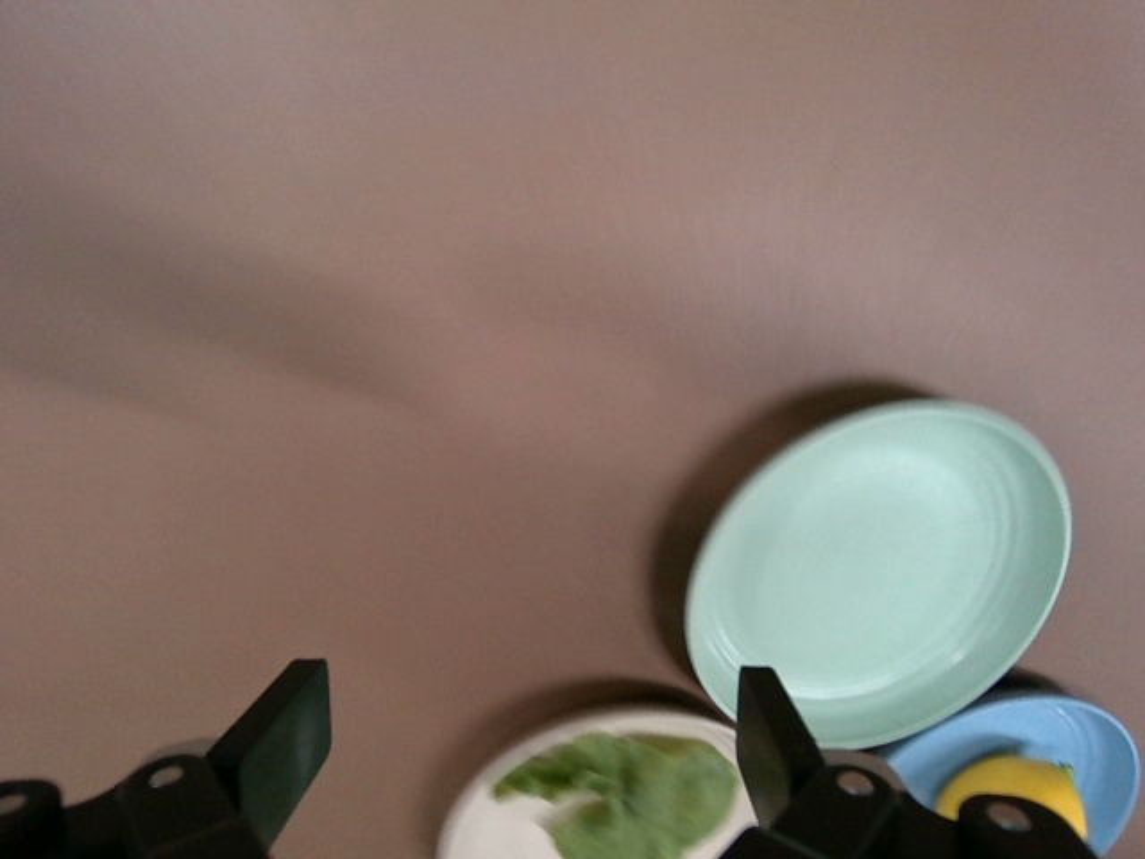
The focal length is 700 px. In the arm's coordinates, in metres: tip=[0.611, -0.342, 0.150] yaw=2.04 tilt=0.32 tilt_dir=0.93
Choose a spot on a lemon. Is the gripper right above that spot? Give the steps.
Lemon: at (1043, 782)
Going straight down, the gripper lands at: (503, 449)
Gap right in the image: about 0.298 m
Gap up in the image: about -0.217 m
Image right, in the arm's axes = (cos(yaw), sin(yaw)) = (cos(2.04), sin(2.04)) = (-0.452, 0.892)
Image up, in the arm's axes = (-sin(yaw), cos(yaw)) = (-0.892, -0.452)
Move = gap right * image right + gap up * image up = 0.298 * (-0.452, 0.892) + (-0.217) * (-0.892, -0.452) = (0.059, 0.364) m
New position = tip + move = (0.611, -0.342) + (0.059, 0.364) = (0.670, 0.022) m
Length of the move = sqrt(0.059^2 + 0.364^2) = 0.369 m
Lined up (within 0.02 m)? 0.369 >= 0.02, so no
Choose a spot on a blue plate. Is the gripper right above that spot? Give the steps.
Blue plate: at (1060, 729)
Going straight down, the gripper lands at: (503, 449)
Gap right in the image: about 0.324 m
Gap up in the image: about -0.202 m
Image right, in the arm's axes = (cos(yaw), sin(yaw)) = (cos(2.04), sin(2.04)) = (-0.452, 0.892)
Image up, in the arm's axes = (-sin(yaw), cos(yaw)) = (-0.892, -0.452)
Move = gap right * image right + gap up * image up = 0.324 * (-0.452, 0.892) + (-0.202) * (-0.892, -0.452) = (0.034, 0.380) m
New position = tip + move = (0.611, -0.342) + (0.034, 0.380) = (0.645, 0.038) m
Length of the move = sqrt(0.034^2 + 0.380^2) = 0.382 m
Lined up (within 0.02 m)? 0.382 >= 0.02, so no
